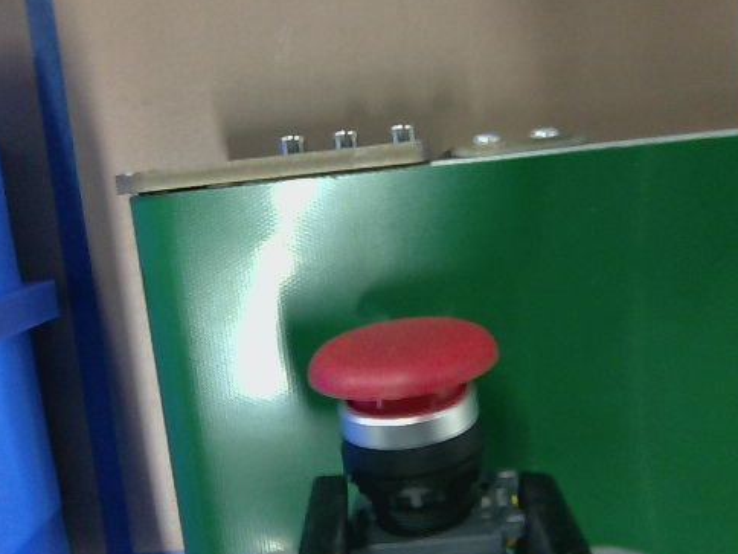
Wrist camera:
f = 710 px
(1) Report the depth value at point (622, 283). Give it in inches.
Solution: Approx. 7.0 inches.
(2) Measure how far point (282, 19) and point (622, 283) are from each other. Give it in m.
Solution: Approx. 0.143 metres.
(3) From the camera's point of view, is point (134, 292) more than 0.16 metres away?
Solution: Yes.
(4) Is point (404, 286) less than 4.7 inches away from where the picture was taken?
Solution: No.
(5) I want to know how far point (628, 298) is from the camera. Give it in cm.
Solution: Approx. 17.7 centimetres.
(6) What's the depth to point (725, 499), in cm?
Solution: Approx. 18.4 centimetres.
